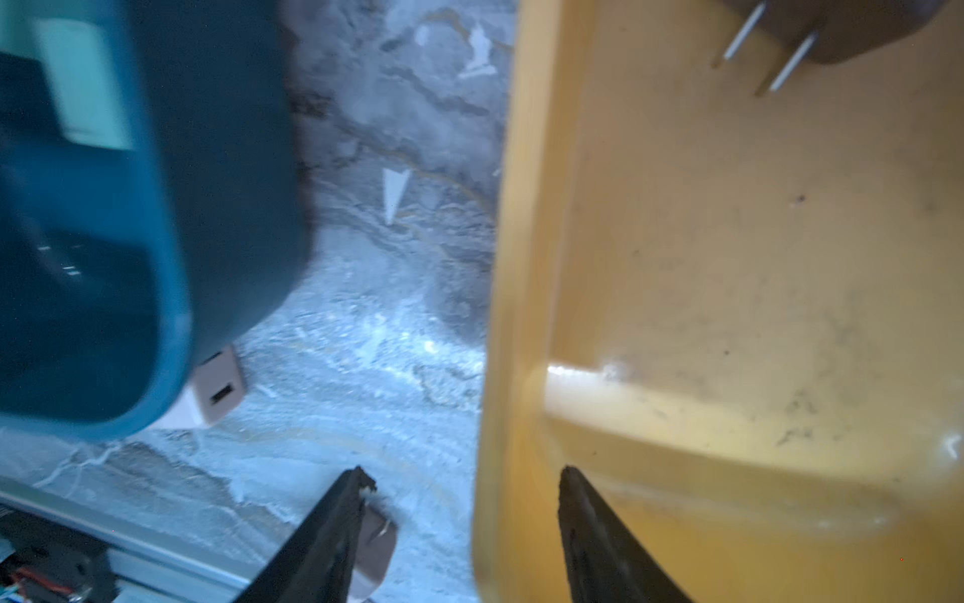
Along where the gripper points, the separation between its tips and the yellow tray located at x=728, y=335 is 3.5 cm.
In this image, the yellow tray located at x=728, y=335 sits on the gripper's right.
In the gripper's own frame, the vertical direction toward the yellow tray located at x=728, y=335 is up.
